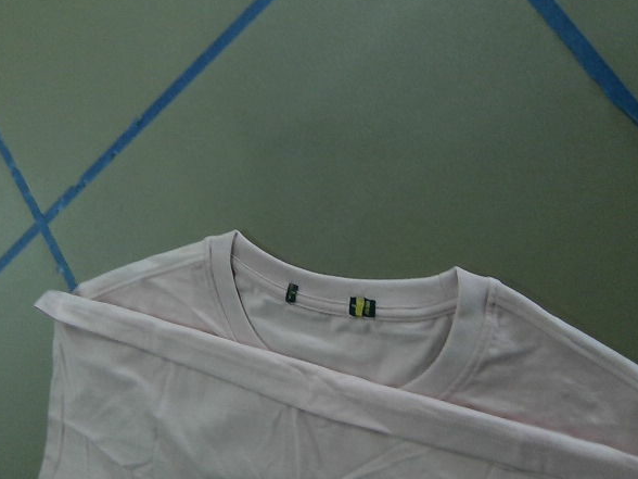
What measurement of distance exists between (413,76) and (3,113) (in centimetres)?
36.5

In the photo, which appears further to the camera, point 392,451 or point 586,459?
point 392,451

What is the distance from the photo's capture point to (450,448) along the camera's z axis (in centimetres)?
29.9

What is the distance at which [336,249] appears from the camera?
0.326 m

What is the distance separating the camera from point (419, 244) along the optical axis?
0.306 m

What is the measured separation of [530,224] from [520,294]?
0.040 metres

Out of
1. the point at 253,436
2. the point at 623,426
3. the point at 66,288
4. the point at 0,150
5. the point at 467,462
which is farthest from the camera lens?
the point at 0,150

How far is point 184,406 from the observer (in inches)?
14.62

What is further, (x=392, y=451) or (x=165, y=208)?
(x=165, y=208)

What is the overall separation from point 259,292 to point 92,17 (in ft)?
0.858

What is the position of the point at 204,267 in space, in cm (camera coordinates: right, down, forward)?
(-8.3, 2.0, 36.4)

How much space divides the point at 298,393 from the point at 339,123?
18.1 centimetres

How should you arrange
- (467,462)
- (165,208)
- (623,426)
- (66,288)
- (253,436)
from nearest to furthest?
(623,426) < (467,462) < (253,436) < (165,208) < (66,288)

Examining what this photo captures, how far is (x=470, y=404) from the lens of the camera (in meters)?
0.297

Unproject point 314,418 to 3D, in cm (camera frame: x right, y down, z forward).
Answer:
(-0.3, 11.9, 33.4)

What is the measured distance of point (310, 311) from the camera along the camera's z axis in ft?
1.095

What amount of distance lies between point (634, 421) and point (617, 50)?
0.643 ft

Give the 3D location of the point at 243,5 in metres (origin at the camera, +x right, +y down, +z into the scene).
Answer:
(-0.053, -0.163, 0.349)

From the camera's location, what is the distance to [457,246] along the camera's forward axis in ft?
0.975

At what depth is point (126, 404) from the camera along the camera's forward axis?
394 millimetres

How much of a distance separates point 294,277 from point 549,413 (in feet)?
0.562

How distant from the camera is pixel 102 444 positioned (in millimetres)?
405
